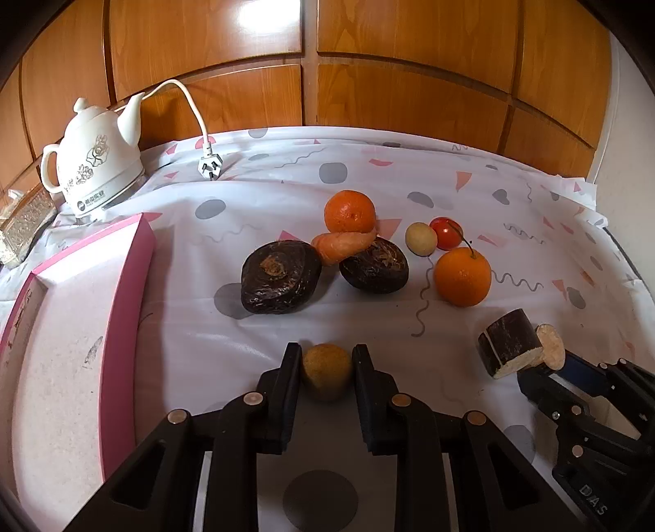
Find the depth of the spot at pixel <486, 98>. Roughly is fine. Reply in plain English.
About 291 mm.
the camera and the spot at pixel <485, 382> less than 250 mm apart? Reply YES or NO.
YES
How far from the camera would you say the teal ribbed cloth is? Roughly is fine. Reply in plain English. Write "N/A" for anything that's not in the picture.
N/A
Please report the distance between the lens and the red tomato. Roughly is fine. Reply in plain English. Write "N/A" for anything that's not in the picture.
The red tomato sits about 183 mm away.
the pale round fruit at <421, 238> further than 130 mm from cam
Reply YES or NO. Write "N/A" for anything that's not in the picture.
YES
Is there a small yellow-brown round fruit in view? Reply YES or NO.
YES
